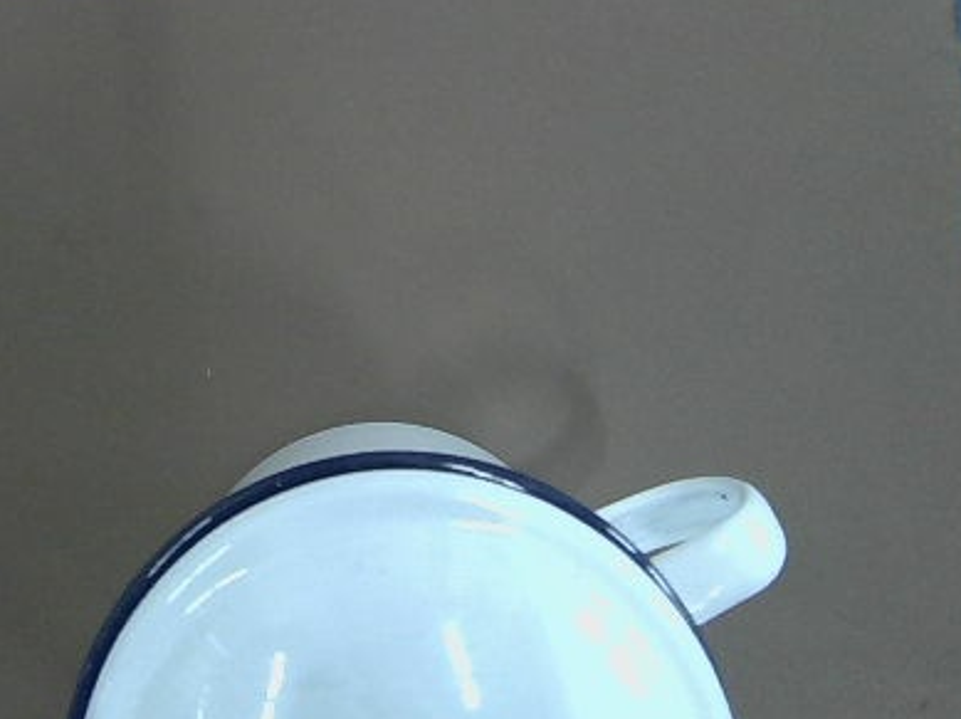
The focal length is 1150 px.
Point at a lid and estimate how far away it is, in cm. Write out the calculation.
Location: (371, 626)
Edges: (97, 647), (702, 647)
Size in the image = 702 - 97 = 605 px
Real size ≈ 9.9 cm
Depth = focal length · real size / size in the image = 1150 · 9.9 / 605 = 18.8 cm
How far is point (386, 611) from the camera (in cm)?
18.2
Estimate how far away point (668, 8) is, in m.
0.290
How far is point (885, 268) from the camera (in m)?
0.287
